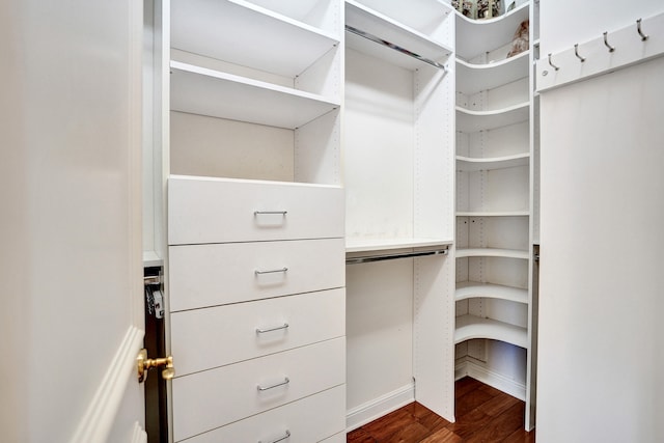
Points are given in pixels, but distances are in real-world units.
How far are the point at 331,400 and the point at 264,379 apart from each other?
341 mm

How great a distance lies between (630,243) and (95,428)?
1393 mm

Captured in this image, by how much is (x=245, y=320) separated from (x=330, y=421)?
0.61 m

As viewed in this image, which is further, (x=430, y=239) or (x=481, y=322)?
(x=481, y=322)

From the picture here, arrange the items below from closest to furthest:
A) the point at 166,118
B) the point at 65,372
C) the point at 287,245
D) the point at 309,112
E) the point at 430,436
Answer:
1. the point at 65,372
2. the point at 166,118
3. the point at 287,245
4. the point at 309,112
5. the point at 430,436

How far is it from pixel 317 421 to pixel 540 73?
1.64 metres

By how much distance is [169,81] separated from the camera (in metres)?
1.01

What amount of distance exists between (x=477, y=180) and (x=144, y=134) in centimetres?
215

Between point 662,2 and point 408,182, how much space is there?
1.26m

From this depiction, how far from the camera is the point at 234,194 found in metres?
1.04

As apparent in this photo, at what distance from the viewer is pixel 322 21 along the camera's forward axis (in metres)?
1.37

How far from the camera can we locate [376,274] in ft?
6.21

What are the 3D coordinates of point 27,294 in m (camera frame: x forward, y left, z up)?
(0.22, 0.22, -0.05)

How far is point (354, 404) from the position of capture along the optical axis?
1.82 meters

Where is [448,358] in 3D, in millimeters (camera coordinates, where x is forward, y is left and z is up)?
(1803, -690, -810)

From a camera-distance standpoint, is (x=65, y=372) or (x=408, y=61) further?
(x=408, y=61)

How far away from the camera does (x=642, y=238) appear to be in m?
0.96

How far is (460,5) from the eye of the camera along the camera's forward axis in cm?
195

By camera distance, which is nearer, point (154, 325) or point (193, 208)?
point (193, 208)

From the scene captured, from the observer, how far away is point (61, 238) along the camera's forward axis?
0.27 m

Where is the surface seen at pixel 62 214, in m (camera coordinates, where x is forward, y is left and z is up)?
(0.28, 0.24, 0.01)

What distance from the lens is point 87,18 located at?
35cm

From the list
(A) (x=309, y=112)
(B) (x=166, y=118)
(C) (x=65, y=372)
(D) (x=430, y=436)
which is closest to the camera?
(C) (x=65, y=372)
